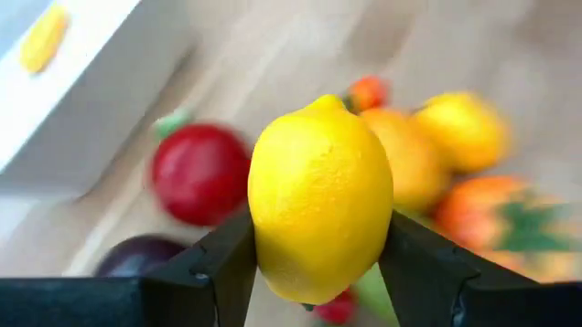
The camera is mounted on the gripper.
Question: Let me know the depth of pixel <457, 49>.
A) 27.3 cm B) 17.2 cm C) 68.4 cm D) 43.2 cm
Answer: A

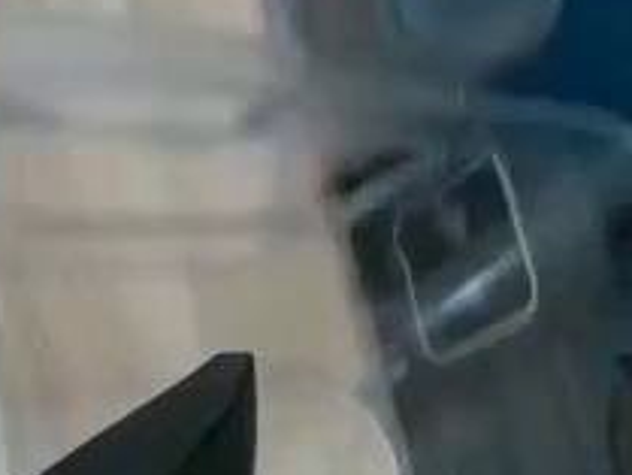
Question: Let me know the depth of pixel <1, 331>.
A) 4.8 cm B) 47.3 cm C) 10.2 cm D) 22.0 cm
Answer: D

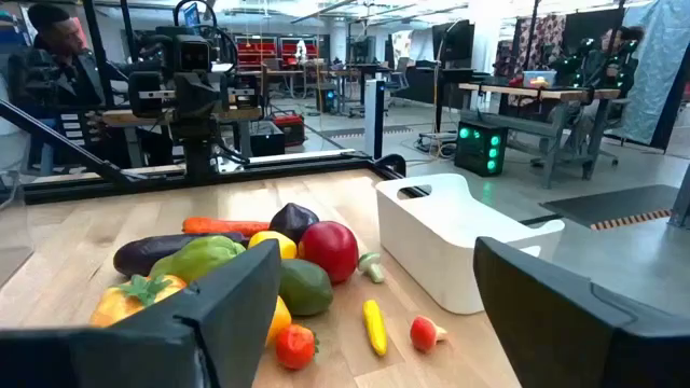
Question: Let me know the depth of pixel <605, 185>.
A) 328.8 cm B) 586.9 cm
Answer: A

